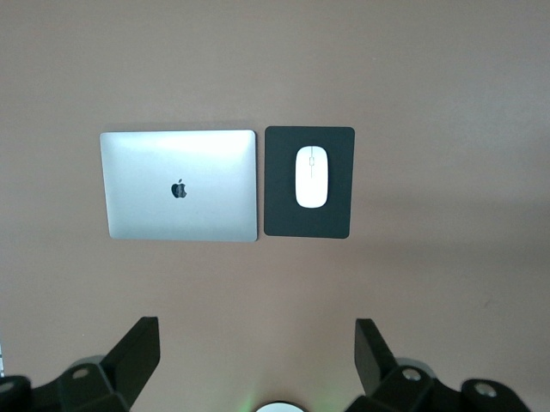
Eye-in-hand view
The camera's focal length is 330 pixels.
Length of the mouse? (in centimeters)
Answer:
11.2
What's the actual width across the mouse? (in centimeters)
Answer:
5.8
